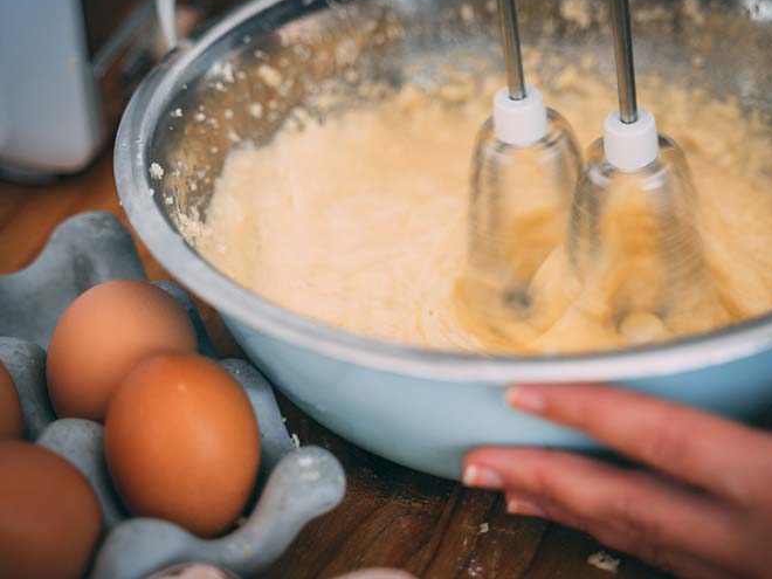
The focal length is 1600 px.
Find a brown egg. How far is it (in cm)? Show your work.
Pixel: (184, 443)
Opposite edges: (158, 357), (209, 535)
Size in pixels = √((209 − 158)² + (535 − 357)²) = 185 px
Real size ≈ 5.3 cm
Distance = focal length × real size / size in pixels = 1600 × 5.3 / 185 = 45.8 cm
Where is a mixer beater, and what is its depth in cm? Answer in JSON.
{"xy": [515, 184], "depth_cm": 55.0}
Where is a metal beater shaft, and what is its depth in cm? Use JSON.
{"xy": [622, 45], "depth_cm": 48.2}
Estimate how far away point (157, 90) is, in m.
0.551
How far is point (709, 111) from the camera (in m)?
0.634
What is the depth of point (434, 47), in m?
0.647
